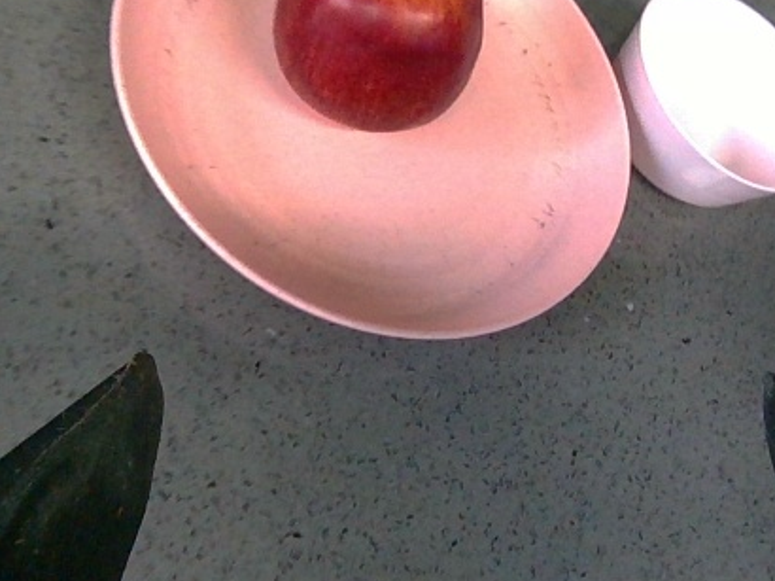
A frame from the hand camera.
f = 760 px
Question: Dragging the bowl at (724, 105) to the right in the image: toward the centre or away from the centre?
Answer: Away from the centre.

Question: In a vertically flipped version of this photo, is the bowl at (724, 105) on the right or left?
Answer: Right.

